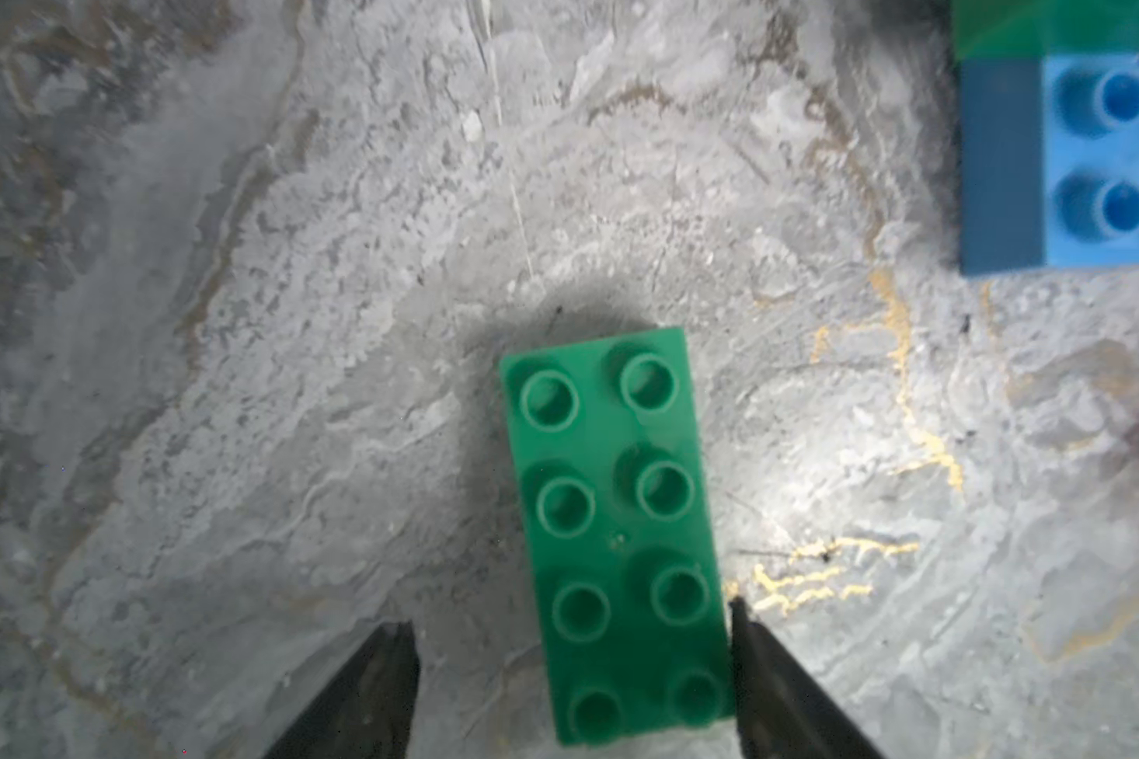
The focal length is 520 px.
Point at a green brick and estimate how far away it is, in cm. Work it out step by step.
Position in the image: (602, 425)
Opposite edges: (590, 342), (645, 731)
Span in pixels = √((645 - 590)² + (731 - 342)²) = 393 px
Actual span ≈ 6.0 cm
Distance from the camera = focal length · actual span / span in pixels = 520 · 6.0 / 393 = 7.9 cm
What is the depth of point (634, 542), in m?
0.08
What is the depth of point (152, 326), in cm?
10.6
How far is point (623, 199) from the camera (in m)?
0.10
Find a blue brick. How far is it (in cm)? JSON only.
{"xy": [1099, 179], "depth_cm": 8.7}
